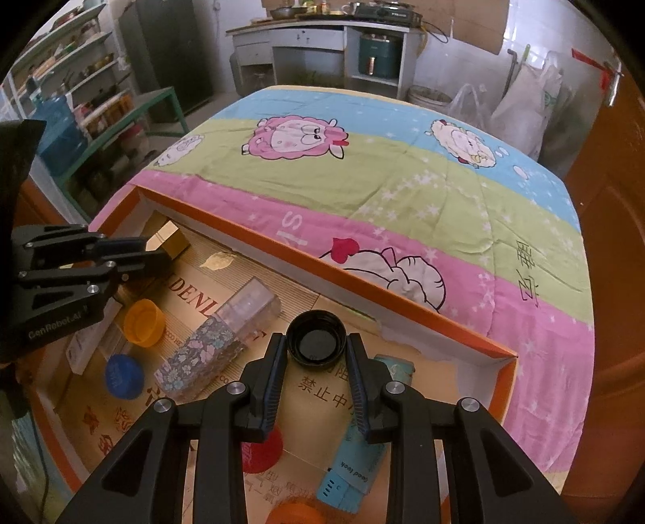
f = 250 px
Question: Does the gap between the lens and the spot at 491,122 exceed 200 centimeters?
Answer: no

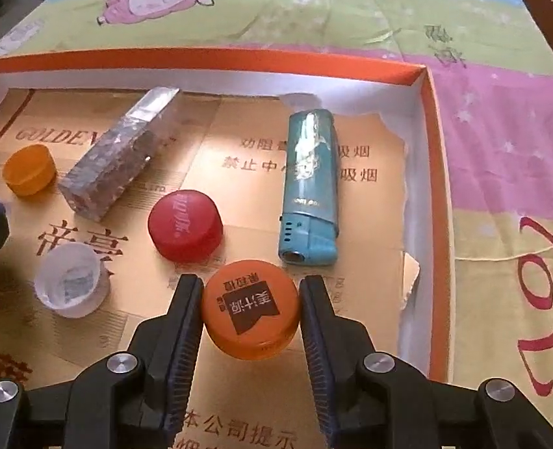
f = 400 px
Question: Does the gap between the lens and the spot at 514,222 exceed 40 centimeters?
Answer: no

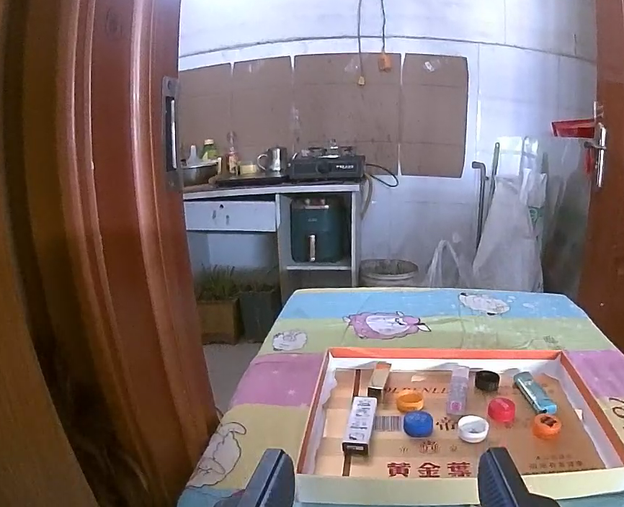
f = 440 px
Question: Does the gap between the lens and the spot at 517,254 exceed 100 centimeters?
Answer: yes

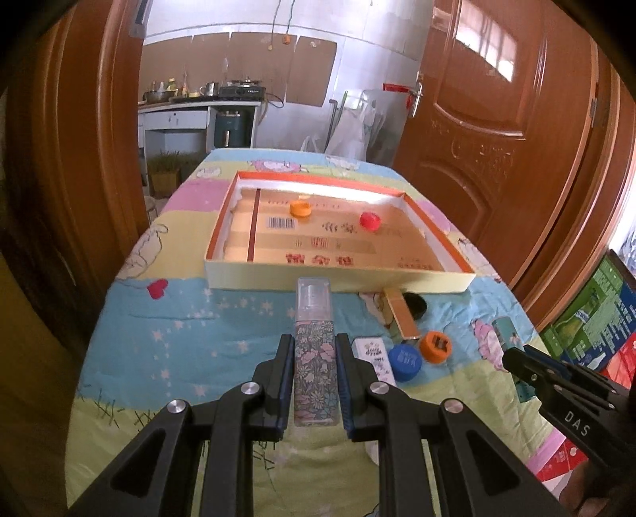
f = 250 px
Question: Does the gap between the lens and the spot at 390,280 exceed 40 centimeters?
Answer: no

